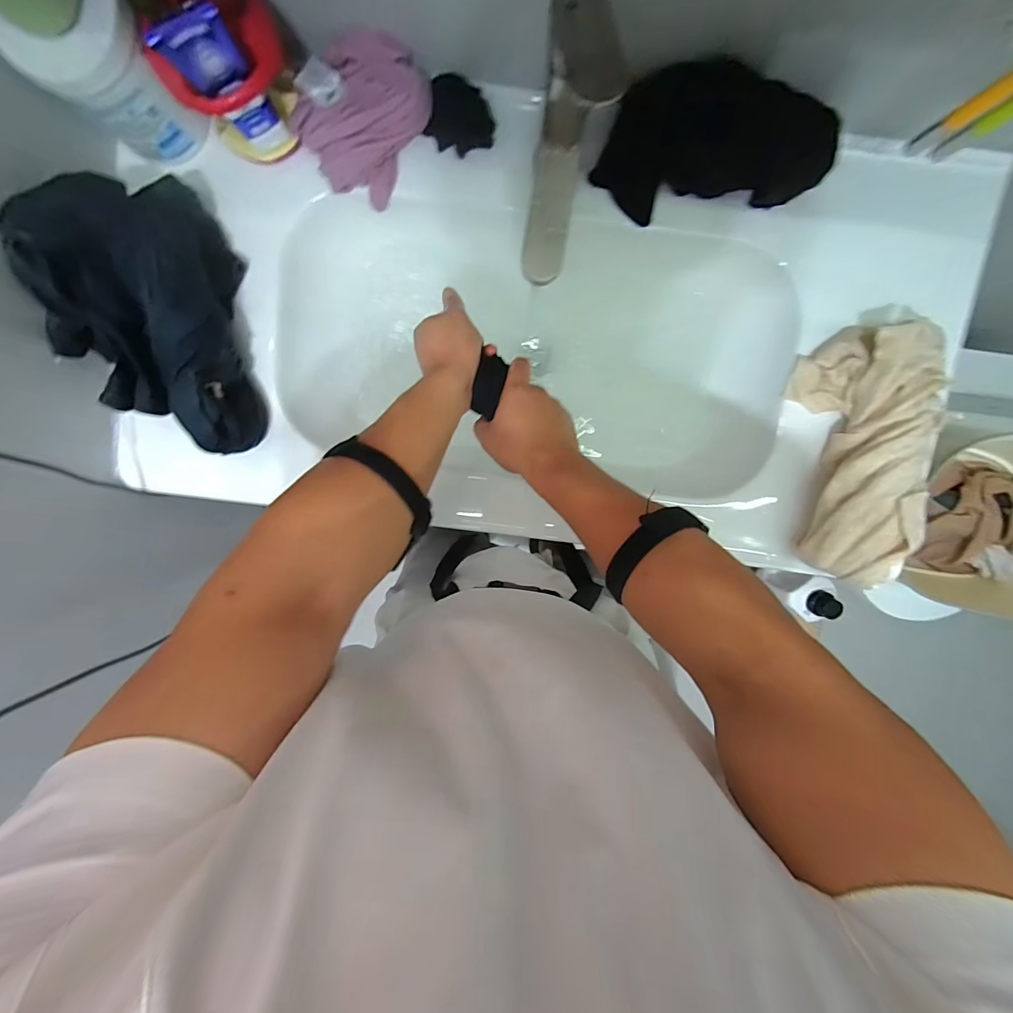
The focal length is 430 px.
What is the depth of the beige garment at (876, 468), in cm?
49.0
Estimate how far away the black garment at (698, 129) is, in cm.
45.4
